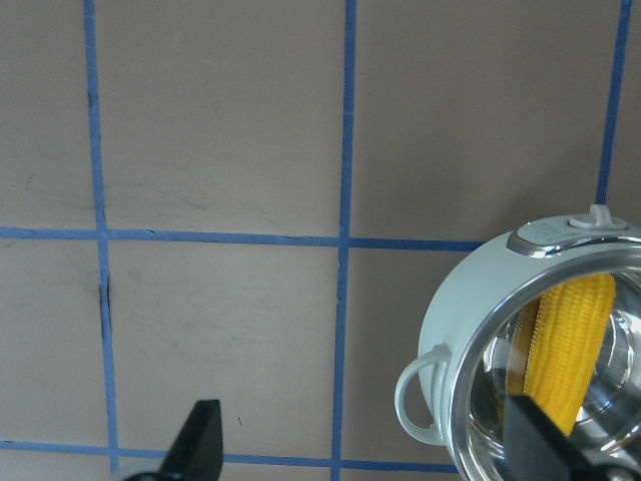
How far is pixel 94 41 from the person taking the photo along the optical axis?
1.413 feet

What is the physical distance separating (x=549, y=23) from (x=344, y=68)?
18.8cm

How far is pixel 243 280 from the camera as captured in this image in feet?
1.522

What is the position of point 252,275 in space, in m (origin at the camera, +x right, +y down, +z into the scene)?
(-0.072, 0.035, 0.463)

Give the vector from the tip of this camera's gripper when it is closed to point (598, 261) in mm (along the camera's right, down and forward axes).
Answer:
(179, -44, 162)

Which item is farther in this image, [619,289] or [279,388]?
[279,388]

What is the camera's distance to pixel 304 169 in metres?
0.444

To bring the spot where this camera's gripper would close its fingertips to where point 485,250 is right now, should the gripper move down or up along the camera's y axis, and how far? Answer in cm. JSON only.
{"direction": "up", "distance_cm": 4.9}

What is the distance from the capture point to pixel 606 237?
0.330 m

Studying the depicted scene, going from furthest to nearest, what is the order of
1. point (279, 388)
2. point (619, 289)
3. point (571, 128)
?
point (279, 388) → point (571, 128) → point (619, 289)

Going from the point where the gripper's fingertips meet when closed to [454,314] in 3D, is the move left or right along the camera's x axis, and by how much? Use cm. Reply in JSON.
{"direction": "right", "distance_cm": 9.1}

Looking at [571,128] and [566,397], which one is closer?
[566,397]

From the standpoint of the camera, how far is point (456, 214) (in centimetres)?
44.6

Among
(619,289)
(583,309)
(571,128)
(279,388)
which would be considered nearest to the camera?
(583,309)

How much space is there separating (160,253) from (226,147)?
12.5 centimetres

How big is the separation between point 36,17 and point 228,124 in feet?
0.667

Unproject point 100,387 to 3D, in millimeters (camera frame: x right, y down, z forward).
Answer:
(-238, 156, 490)

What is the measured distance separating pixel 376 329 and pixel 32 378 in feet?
1.208

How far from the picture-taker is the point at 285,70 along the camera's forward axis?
0.429 m

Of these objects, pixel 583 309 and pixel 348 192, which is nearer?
pixel 583 309

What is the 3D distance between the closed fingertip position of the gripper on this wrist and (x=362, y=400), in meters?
0.340

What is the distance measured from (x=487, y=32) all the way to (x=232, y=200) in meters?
0.281

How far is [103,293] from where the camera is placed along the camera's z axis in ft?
1.548

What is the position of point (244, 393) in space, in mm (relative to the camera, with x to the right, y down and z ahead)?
(-84, 161, 485)

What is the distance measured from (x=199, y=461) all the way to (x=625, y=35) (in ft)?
1.593

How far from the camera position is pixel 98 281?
1.542 ft

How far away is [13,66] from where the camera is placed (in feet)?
1.434
